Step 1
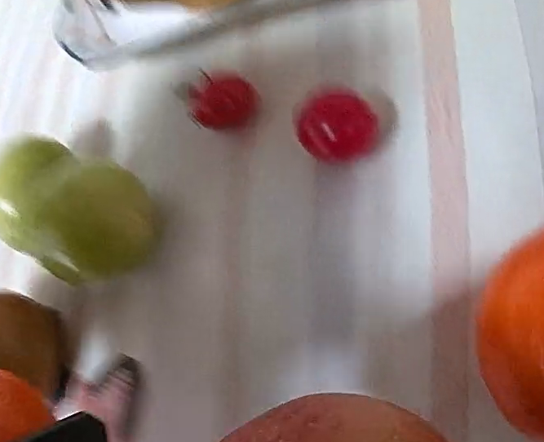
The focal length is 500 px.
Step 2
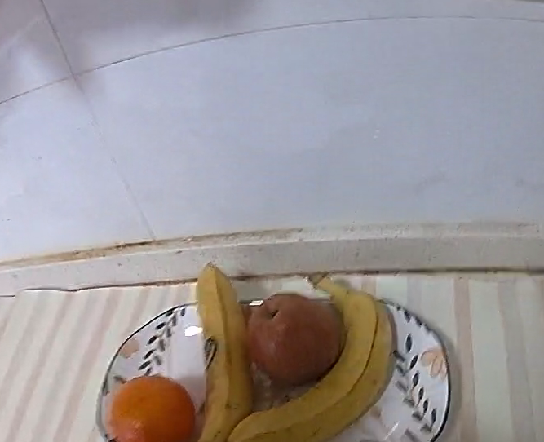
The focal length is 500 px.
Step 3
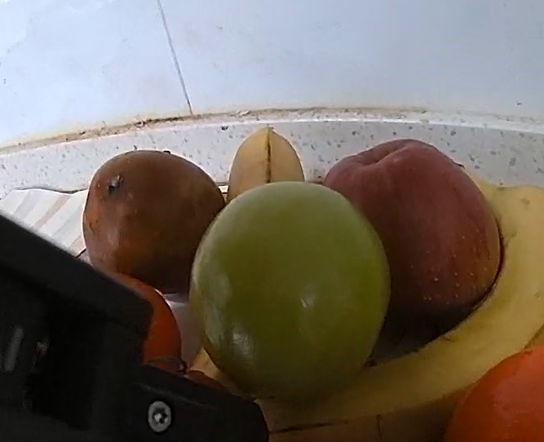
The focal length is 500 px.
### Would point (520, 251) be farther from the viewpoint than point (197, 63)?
no

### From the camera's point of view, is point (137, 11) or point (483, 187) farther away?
point (137, 11)

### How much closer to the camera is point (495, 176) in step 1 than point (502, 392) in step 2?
0.161 metres

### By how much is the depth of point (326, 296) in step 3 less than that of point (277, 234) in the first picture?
0.100 metres

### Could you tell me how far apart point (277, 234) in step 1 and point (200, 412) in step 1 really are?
0.083 metres

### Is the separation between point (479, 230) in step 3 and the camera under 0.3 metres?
yes

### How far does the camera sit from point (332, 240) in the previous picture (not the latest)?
0.441 metres

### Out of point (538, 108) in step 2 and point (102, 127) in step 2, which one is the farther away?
point (102, 127) in step 2

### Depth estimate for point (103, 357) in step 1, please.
0.243 metres

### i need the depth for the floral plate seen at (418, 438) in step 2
0.306 metres

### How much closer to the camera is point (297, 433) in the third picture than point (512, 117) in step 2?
0.222 metres

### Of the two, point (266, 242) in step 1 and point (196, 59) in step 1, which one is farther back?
point (196, 59) in step 1

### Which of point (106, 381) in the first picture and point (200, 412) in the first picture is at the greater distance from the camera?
point (106, 381) in the first picture

